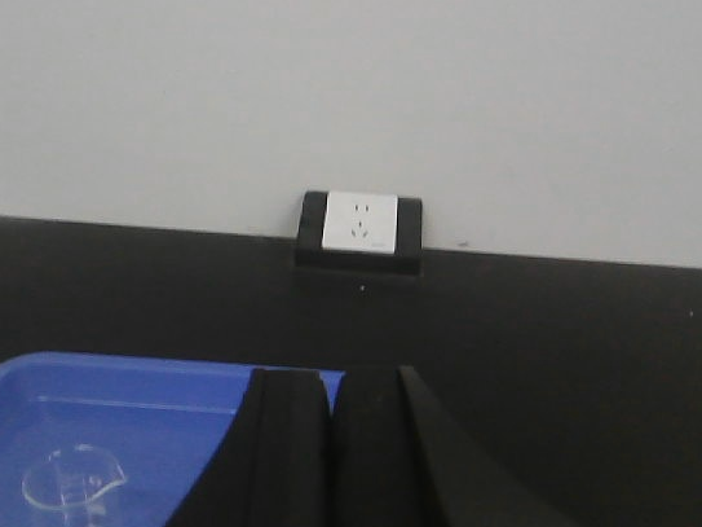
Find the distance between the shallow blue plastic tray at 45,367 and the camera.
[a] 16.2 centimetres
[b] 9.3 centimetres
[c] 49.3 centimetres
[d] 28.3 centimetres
c
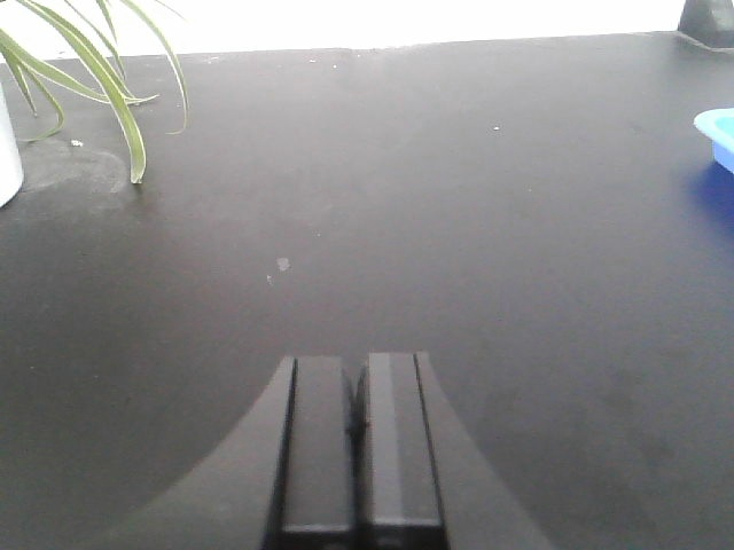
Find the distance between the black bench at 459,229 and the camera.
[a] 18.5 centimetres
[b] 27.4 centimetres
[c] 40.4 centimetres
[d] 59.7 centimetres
c
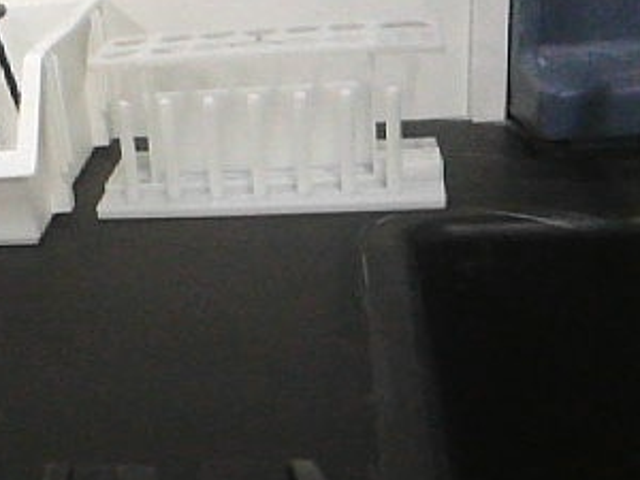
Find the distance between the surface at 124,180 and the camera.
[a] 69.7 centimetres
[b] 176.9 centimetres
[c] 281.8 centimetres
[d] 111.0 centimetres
a
